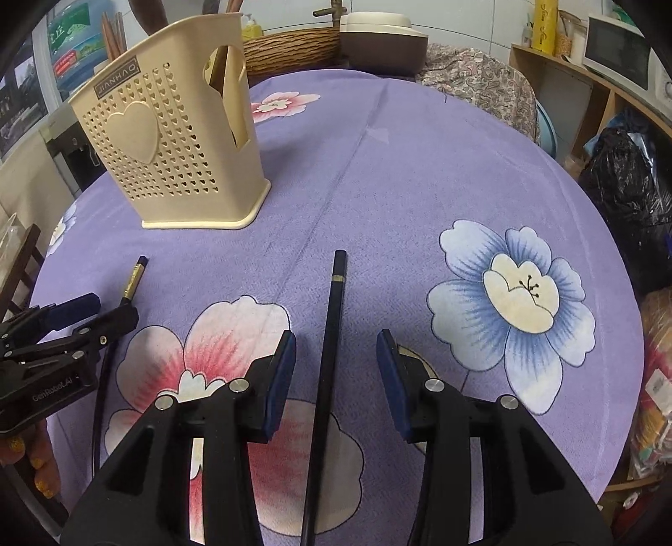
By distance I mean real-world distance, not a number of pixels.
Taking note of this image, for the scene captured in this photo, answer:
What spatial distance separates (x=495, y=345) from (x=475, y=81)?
68.4 cm

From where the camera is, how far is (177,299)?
6.01 inches

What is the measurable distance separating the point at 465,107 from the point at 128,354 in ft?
1.733

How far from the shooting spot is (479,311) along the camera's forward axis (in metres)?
0.135

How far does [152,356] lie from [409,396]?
151 millimetres

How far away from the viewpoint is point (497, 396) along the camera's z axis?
105 millimetres

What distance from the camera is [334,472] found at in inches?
3.65

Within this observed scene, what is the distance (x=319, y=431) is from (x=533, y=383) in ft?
0.396

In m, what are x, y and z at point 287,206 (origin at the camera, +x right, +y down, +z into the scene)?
(-0.038, -0.051, 0.197)

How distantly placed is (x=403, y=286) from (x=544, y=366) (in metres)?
0.105

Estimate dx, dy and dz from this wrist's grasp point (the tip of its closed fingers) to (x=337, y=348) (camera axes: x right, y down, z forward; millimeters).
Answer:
(0, 3, 1)

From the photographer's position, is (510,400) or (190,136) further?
(190,136)

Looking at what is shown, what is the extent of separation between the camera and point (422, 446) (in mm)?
97

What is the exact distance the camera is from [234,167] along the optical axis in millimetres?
156

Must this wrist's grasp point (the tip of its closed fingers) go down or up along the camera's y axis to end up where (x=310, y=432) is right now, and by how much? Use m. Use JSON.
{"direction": "down", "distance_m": 0.040}

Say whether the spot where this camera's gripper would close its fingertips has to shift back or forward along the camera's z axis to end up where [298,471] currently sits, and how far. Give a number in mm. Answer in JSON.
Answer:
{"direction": "back", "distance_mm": 36}

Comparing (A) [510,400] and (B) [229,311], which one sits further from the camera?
(B) [229,311]

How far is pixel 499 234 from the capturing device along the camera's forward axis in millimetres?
169

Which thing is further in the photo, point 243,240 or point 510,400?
point 243,240

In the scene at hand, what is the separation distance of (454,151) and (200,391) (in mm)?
310

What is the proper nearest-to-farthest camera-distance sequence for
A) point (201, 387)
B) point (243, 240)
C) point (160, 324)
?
point (201, 387), point (160, 324), point (243, 240)

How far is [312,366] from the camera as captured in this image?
0.411ft

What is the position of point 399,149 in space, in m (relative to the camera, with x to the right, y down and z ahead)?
(0.065, -0.126, 0.242)

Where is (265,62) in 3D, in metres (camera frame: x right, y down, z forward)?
(-0.204, -0.602, 0.546)

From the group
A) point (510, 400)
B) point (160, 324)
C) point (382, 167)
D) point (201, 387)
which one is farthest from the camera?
point (382, 167)

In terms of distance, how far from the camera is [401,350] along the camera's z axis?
127mm

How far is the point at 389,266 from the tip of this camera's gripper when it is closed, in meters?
0.058
